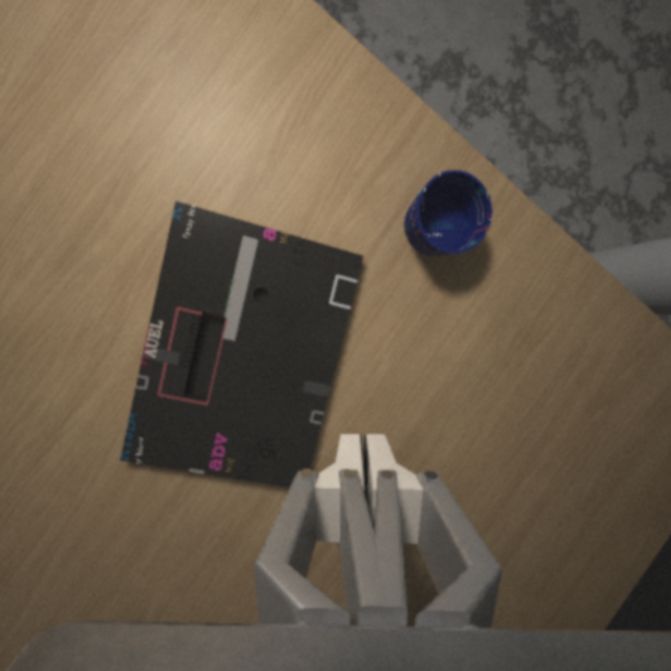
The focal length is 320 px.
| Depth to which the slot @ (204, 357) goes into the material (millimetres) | 9 |
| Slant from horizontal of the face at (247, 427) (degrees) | 0 |
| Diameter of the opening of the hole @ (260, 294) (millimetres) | 11 |
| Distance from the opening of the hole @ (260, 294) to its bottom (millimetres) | 6 |
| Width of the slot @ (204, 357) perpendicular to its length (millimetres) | 18 |
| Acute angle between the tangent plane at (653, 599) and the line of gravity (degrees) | 0 |
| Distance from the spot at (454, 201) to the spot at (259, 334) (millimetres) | 190 |
